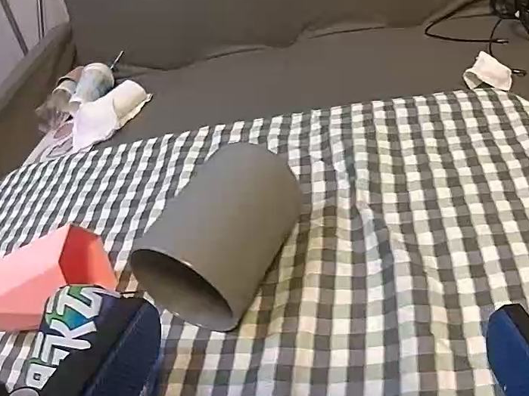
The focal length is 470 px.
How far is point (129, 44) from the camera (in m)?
1.113
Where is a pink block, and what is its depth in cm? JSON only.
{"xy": [12, 289], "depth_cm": 24.6}
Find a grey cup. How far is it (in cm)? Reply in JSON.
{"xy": [201, 258], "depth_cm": 22.4}
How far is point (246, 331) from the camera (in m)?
0.257
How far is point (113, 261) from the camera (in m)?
0.321
